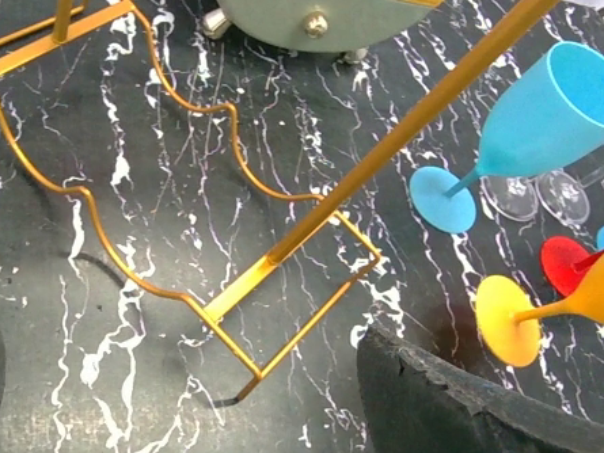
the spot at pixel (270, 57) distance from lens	23.4 in
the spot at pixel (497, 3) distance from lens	33.2 in
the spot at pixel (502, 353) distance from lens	20.1 in
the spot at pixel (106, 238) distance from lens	16.4 in
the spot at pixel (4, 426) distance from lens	12.8 in
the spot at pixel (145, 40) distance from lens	20.8 in
